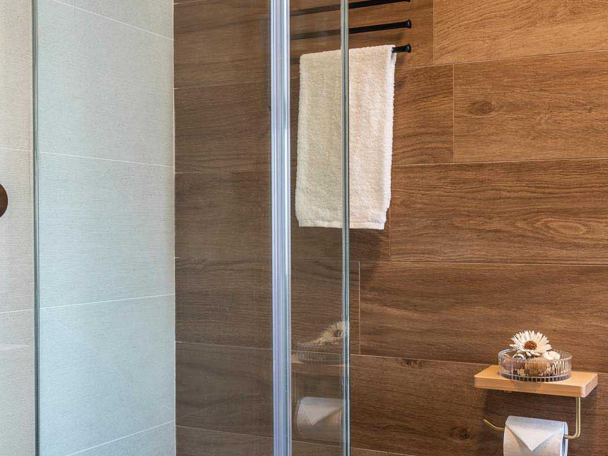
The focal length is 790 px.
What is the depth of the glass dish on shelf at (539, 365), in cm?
155.4
